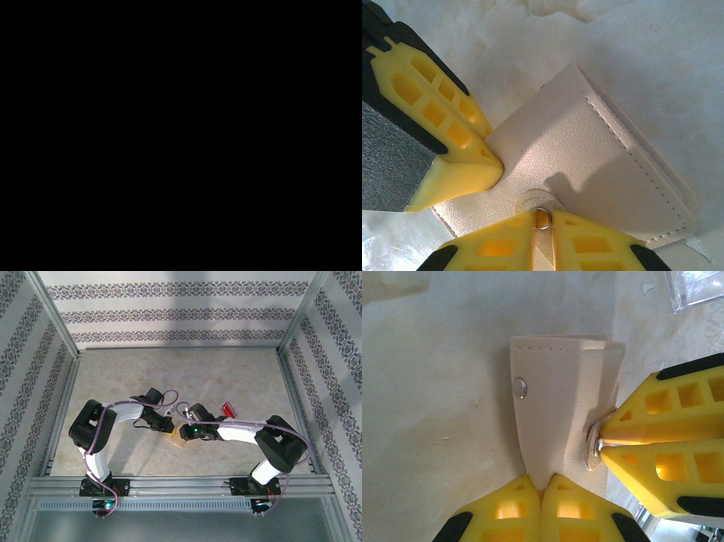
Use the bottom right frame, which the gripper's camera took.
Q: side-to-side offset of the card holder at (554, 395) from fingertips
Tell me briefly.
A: I'd say 4 millimetres right.
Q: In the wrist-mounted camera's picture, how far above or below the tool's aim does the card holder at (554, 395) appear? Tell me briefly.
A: Estimate: 42 millimetres up.
